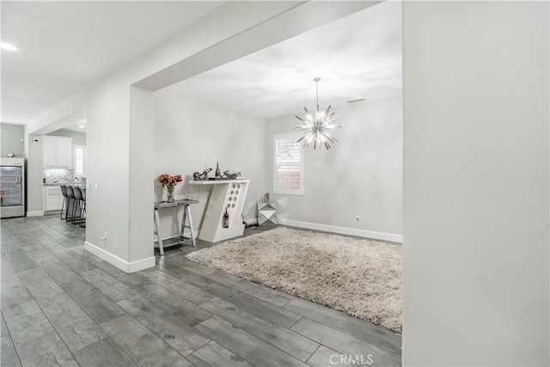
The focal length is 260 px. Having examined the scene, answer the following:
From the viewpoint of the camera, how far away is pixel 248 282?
10.0ft

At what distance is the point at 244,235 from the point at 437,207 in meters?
4.42

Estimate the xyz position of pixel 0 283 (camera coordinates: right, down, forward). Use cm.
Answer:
(-318, 116, 300)

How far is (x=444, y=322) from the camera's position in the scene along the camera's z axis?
3.90 feet

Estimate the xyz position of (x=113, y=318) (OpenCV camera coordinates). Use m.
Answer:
(-1.42, 1.18, 2.26)

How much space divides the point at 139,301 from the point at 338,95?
14.3 ft

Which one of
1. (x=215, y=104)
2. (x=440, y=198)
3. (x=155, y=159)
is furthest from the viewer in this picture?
(x=215, y=104)

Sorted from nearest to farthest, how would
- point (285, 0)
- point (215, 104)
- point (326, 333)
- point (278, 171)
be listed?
point (285, 0) → point (326, 333) → point (215, 104) → point (278, 171)

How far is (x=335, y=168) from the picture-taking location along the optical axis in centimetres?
562

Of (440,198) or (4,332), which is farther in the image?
(4,332)

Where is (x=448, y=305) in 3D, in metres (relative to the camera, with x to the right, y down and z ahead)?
(0.79, 0.56, 1.18)

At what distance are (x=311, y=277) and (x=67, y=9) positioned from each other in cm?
355

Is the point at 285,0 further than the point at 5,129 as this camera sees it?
No

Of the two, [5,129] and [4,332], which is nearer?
[4,332]

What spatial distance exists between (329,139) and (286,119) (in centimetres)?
162

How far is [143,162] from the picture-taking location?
3426mm

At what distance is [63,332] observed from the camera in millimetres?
2074

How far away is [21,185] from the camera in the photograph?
7.25 meters

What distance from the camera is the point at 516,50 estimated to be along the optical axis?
103cm

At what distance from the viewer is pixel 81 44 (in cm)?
280

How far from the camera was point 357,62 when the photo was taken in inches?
131

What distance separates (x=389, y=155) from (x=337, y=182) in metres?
1.19

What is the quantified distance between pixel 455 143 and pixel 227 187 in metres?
4.27
